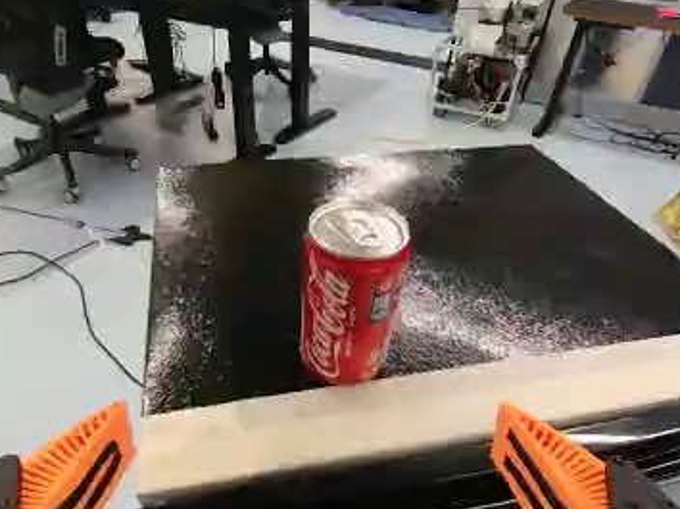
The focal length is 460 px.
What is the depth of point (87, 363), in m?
1.301
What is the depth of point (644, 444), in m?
0.283
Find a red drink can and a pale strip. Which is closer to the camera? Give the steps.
Red drink can: at (356, 244), depth ≈ 24.3 cm
Pale strip: at (198, 450), depth ≈ 26.8 cm
Depths: 24.3 < 26.8
Closer: red drink can
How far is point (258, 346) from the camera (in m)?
0.330
